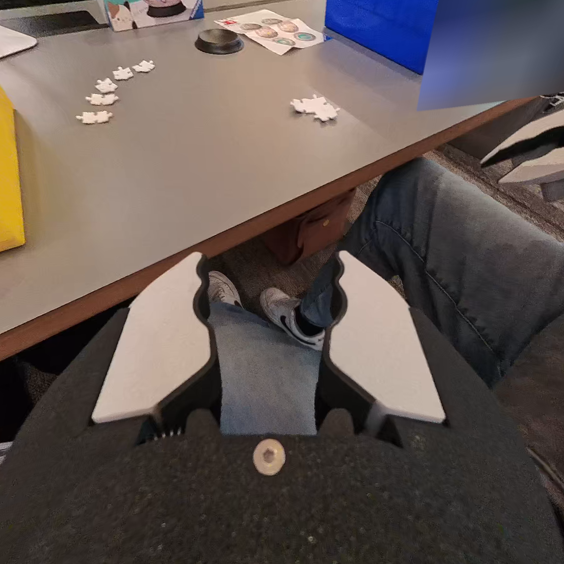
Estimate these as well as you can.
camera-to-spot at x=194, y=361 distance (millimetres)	71
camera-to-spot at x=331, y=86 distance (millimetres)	423
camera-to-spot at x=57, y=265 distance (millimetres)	224
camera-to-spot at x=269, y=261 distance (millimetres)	1052
